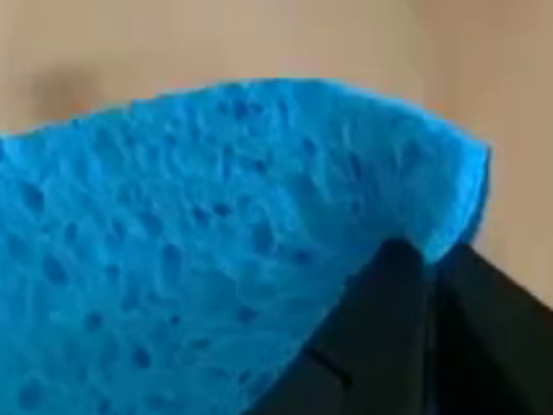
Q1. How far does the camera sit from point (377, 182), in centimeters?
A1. I'd estimate 11.0 cm.

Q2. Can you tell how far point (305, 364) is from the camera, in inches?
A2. Roughly 2.9 in.

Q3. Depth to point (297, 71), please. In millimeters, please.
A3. Maybe 179 mm.

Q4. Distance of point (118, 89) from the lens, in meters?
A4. Somewhere near 0.177 m.

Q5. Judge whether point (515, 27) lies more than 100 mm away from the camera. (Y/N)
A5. Y

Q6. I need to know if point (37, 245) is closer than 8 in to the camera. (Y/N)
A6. Y

